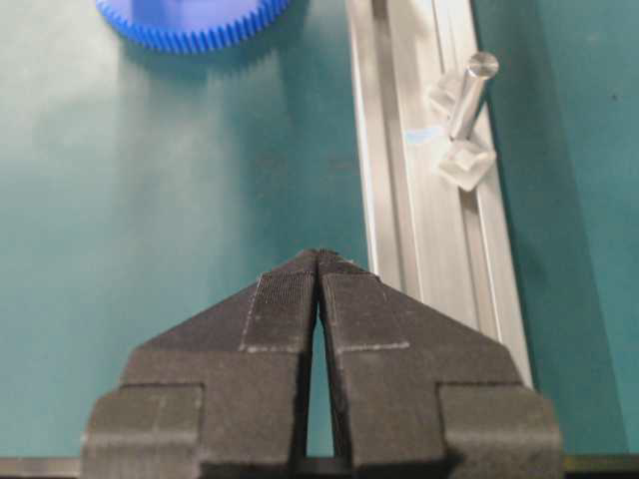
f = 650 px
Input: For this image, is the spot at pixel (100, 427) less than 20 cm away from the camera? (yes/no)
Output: Yes
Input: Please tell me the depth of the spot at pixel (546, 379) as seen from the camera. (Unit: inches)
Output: 11.2 in
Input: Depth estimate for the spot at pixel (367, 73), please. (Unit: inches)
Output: 12.5 in
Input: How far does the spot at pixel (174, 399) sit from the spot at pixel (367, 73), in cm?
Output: 26.2 cm
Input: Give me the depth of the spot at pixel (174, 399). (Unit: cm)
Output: 8.0 cm
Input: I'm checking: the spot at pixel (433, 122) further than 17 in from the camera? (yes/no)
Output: No
